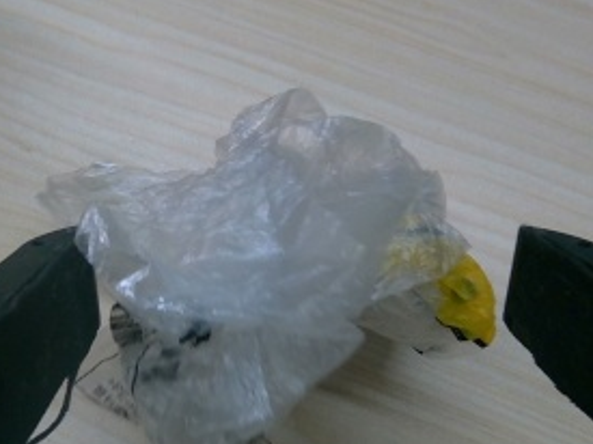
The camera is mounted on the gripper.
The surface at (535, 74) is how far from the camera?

around 0.215 m

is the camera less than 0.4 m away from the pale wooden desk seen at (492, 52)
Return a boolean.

true

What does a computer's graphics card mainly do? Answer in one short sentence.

It processes and produces the images shown on the screen.

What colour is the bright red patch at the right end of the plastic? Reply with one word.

Yellow

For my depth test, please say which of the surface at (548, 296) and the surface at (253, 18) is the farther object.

the surface at (253, 18)

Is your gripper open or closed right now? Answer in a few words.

It is open.

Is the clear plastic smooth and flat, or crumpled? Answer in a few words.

It is crumpled.

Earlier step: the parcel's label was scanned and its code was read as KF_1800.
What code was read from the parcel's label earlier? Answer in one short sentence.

The code read from the label was KF_1800.

